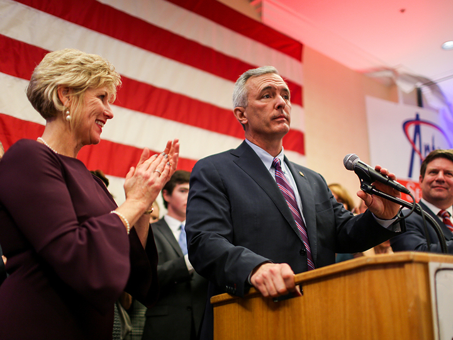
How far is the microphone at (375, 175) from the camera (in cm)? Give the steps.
Edges: (347, 154), (407, 193)
Actual size parallel to the image plane ~ 24.3 cm
Apparent size = sqrt((407 - 347)**2 + (193 - 154)**2) = 72 px
Focal length ~ 410 px
Distance = focal length * actual size / apparent size = 410 * 24.3 / 72 = 138.4 cm
